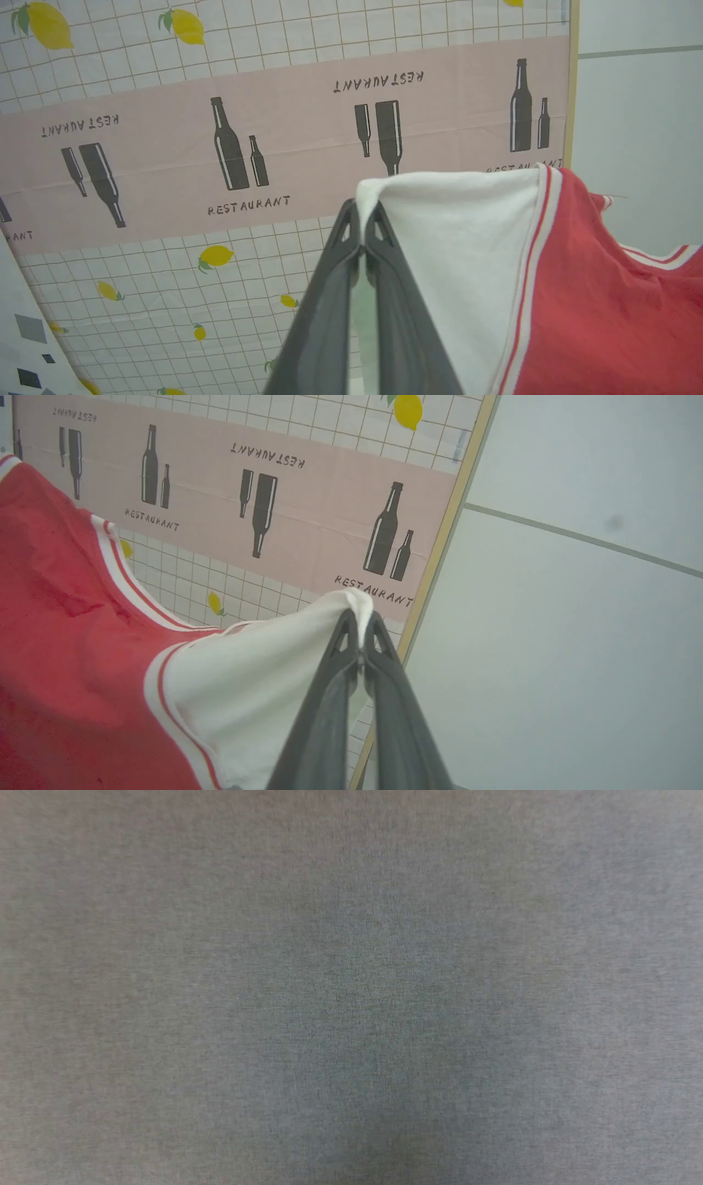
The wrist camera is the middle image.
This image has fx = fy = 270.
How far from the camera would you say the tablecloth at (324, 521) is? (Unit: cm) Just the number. 57.7
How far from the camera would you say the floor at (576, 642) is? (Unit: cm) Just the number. 67.9
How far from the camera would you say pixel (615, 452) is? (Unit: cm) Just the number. 52.9
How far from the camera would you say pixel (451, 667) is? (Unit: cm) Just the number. 75.8
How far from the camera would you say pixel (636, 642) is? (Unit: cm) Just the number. 65.1
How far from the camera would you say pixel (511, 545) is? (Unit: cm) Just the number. 64.7
